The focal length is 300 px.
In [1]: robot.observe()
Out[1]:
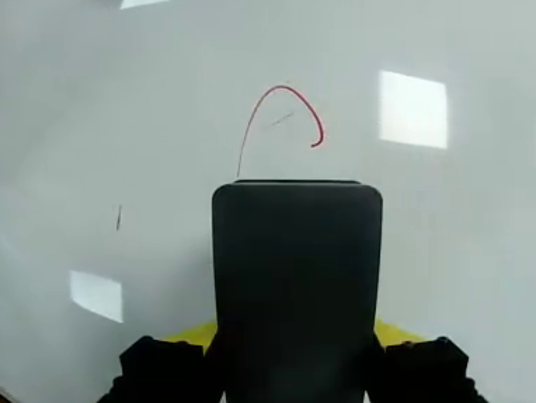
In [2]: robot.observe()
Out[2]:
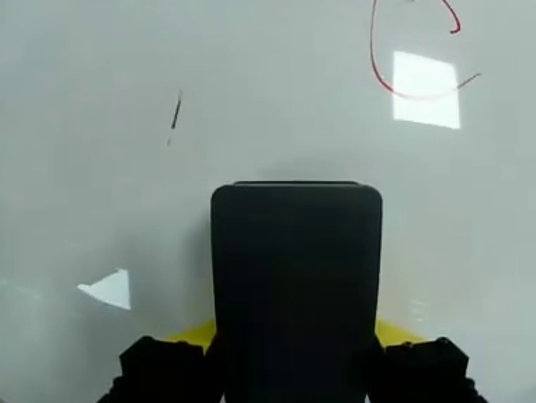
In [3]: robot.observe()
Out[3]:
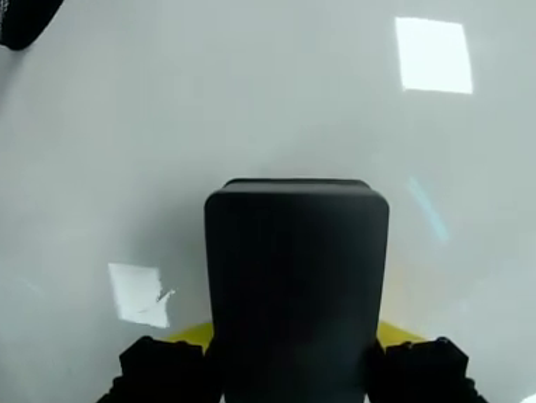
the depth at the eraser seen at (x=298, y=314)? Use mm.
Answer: 82 millimeters
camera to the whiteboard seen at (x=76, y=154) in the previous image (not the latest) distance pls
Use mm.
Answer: 122 millimeters
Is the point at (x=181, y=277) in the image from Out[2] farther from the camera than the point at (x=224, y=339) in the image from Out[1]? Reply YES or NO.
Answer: YES
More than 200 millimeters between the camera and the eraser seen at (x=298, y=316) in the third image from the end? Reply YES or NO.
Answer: NO
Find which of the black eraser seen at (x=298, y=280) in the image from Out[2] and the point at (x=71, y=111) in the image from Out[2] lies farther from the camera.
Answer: The point at (x=71, y=111) in the image from Out[2]
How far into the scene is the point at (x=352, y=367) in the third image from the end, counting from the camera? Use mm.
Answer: 83 millimeters
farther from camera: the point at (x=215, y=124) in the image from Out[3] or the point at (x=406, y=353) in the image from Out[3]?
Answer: The point at (x=215, y=124) in the image from Out[3]
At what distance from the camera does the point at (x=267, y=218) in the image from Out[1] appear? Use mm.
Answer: 86 millimeters
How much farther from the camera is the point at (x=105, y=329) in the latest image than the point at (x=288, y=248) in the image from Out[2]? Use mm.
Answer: 56 millimeters
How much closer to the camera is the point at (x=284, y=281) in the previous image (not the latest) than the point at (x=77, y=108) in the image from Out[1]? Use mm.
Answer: 111 millimeters
